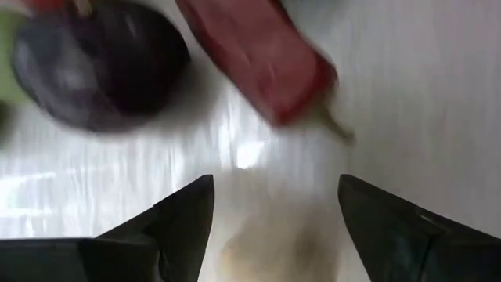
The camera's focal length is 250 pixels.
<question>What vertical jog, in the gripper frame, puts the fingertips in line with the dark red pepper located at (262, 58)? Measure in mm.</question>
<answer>up: 53</answer>
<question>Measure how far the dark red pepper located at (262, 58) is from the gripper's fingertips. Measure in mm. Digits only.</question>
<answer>54</answer>
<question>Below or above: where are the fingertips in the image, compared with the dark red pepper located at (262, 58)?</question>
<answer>below</answer>
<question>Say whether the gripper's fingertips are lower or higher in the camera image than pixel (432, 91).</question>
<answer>lower</answer>
